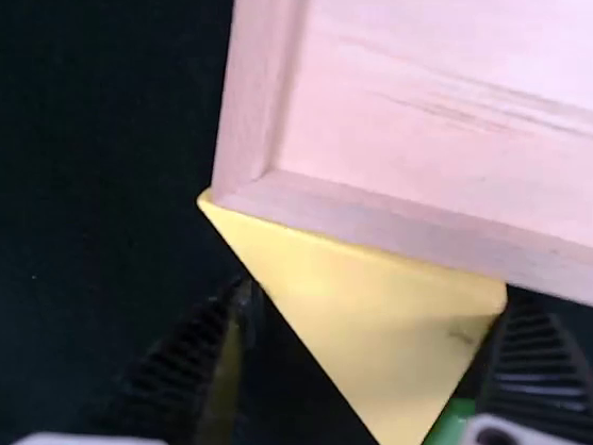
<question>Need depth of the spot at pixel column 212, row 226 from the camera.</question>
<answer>Around 13 centimetres</answer>
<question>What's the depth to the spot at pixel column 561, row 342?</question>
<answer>Around 10 centimetres</answer>
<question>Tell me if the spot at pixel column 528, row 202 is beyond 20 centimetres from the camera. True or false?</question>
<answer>False</answer>
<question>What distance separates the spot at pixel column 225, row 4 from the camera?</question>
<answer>Around 10 centimetres</answer>
